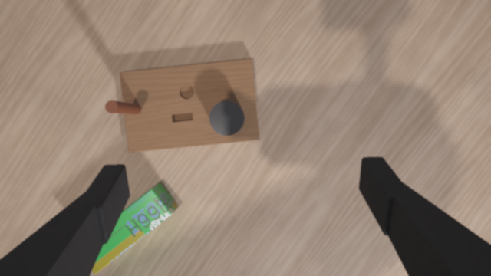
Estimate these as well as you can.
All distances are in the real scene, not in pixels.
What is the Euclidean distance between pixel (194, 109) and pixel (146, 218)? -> 9.5 centimetres
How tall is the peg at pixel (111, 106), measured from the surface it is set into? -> 5.6 centimetres
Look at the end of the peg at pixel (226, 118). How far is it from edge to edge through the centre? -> 2.8 centimetres
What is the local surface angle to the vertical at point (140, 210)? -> 90 degrees
